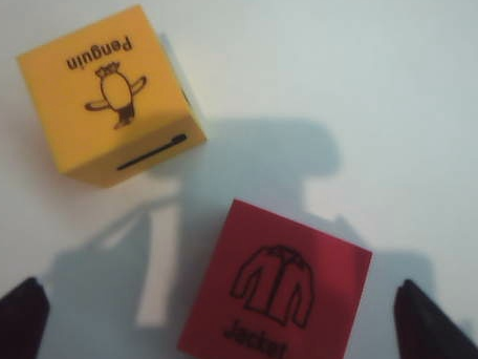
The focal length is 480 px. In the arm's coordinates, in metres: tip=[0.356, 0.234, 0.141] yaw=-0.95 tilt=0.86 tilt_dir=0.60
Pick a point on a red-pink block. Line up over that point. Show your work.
Red-pink block: at (279, 295)
Spot straight below the gripper: (235, 282)
Gap right in the image: about 0.015 m
Gap up in the image: about -0.003 m
Image right, in the arm's axes = (cos(yaw), sin(yaw)) = (cos(-0.95), sin(-0.95)) = (0.582, -0.813)
Image up, in the arm's axes = (-sin(yaw), cos(yaw)) = (0.813, 0.582)
Move = gap right * image right + gap up * image up = 0.015 * (0.582, -0.813) + (-0.003) * (0.813, 0.582) = (0.006, -0.014) m
Target = tip + move = (0.356, 0.234) + (0.006, -0.014) = (0.362, 0.220) m
Length of the move = sqrt(0.006^2 + (-0.014)^2) = 0.015 m
Lined up to begin with (within 0.02 m)? 0.015 < 0.02, so yes
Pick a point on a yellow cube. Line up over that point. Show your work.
Yellow cube: at (114, 109)
Spot straight below the gripper: (235, 282)
Gap right in the image: about -0.046 m
Gap up in the image: about 0.059 m
Image right, in the arm's axes = (cos(yaw), sin(yaw)) = (cos(-0.95), sin(-0.95)) = (0.582, -0.813)
Image up, in the arm's axes = (-sin(yaw), cos(yaw)) = (0.813, 0.582)
Move = gap right * image right + gap up * image up = -0.046 * (0.582, -0.813) + 0.059 * (0.813, 0.582) = (0.021, 0.072) m
Target = tip + move = (0.356, 0.234) + (0.021, 0.072) = (0.377, 0.306) m
Length of the move = sqrt(0.021^2 + 0.072^2) = 0.075 m
Lined up to begin with (within 0.02 m)? 0.075 >= 0.02, so no
